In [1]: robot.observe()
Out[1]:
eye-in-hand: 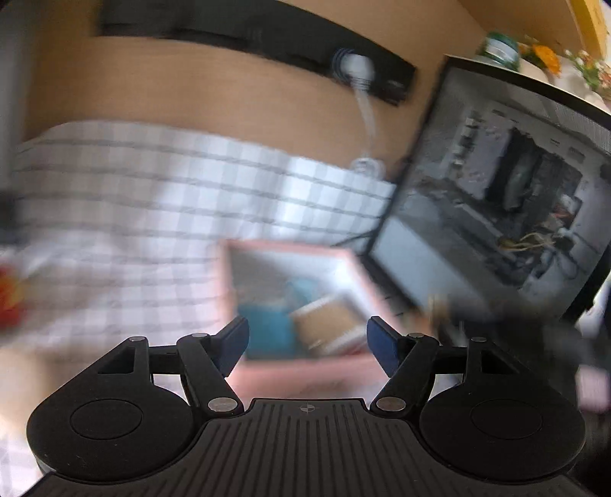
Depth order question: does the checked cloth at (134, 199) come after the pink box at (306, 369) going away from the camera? yes
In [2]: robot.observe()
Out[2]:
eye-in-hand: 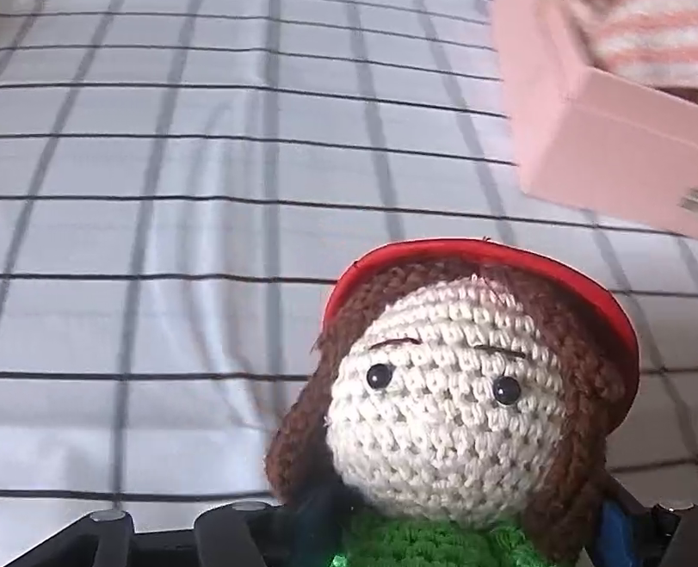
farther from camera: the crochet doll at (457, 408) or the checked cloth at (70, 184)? the checked cloth
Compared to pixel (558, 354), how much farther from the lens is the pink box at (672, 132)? 11.9 cm
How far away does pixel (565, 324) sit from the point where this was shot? 12.5 cm
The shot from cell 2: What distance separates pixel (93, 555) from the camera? 8.6 cm
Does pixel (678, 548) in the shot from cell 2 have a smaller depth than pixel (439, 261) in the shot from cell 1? yes
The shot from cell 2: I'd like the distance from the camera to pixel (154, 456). 16.6 cm
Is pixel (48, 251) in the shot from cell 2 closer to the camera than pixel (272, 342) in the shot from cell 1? yes
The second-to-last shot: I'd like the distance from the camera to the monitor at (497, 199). 29.5 cm
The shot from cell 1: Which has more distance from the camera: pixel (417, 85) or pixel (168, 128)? pixel (417, 85)
